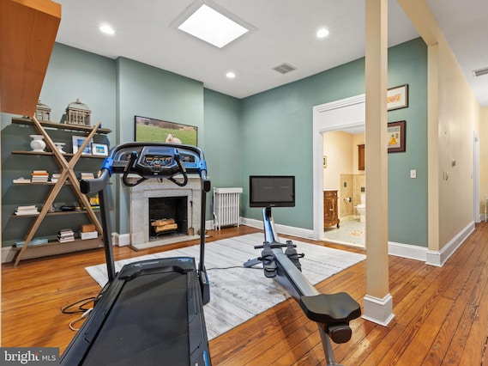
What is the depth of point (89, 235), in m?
3.712
